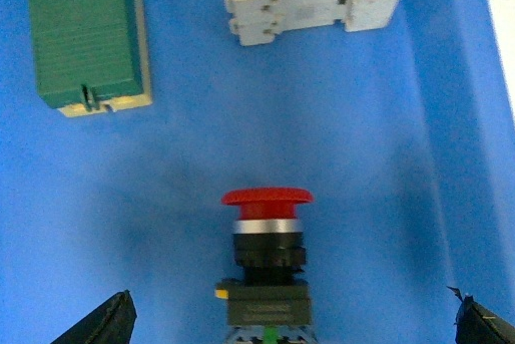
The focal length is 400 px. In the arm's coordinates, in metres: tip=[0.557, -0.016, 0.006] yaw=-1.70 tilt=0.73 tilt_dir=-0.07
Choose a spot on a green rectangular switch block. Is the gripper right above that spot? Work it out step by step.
Green rectangular switch block: at (89, 36)
Where the gripper would land: (281, 295)
Error right in the image ≈ -0.082 m
Error up in the image ≈ 0.106 m
Image right, in the arm's axes = (cos(yaw), sin(yaw)) = (cos(-1.70), sin(-1.70)) = (-0.129, -0.992)
Image up, in the arm's axes = (-sin(yaw), cos(yaw)) = (0.992, -0.129)
Move = error right * image right + error up * image up = -0.082 * (-0.129, -0.992) + 0.106 * (0.992, -0.129) = (0.116, 0.068) m
Goal = tip + move = (0.557, -0.016) + (0.116, 0.068) = (0.673, 0.052) m
Distance to move = sqrt(0.116^2 + 0.068^2) = 0.134 m
Lined up (within 0.02 m)? 0.134 >= 0.02, so no
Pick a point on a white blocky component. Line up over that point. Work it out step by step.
White blocky component: at (313, 0)
Where the gripper would land: (281, 295)
Error right in the image ≈ 0.014 m
Error up in the image ≈ 0.127 m
Image right, in the arm's axes = (cos(yaw), sin(yaw)) = (cos(-1.70), sin(-1.70)) = (-0.129, -0.992)
Image up, in the arm's axes = (-sin(yaw), cos(yaw)) = (0.992, -0.129)
Move = error right * image right + error up * image up = 0.014 * (-0.129, -0.992) + 0.127 * (0.992, -0.129) = (0.124, -0.030) m
Goal = tip + move = (0.557, -0.016) + (0.124, -0.030) = (0.681, -0.046) m
Distance to move = sqrt(0.124^2 + (-0.030)^2) = 0.128 m
Lined up before the move (within 0.02 m)? 0.128 >= 0.02, so no
